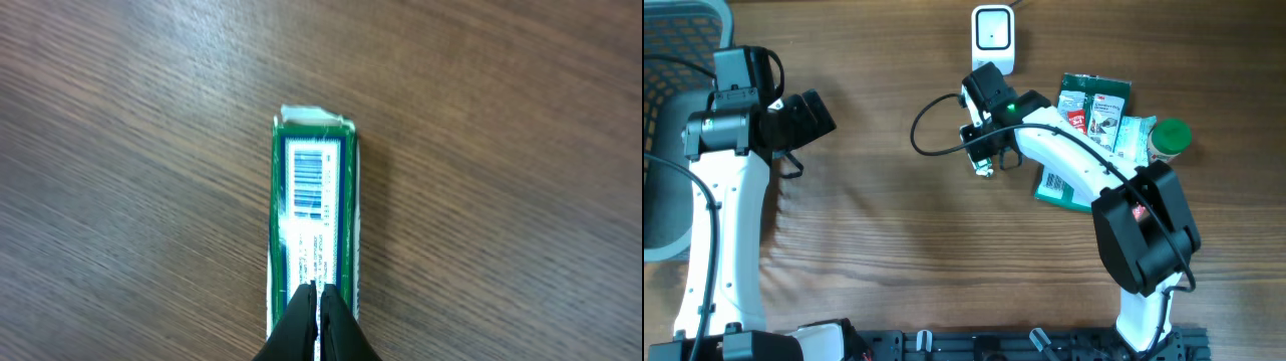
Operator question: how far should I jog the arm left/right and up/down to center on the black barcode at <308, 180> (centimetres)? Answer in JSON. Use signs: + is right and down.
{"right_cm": -0.3, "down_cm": -2.7}
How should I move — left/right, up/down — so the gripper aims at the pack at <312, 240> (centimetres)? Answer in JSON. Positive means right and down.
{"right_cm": -0.2, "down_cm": -0.7}
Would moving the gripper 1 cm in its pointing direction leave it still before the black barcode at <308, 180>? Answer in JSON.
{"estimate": true}
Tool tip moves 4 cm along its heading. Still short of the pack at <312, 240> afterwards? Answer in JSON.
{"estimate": false}
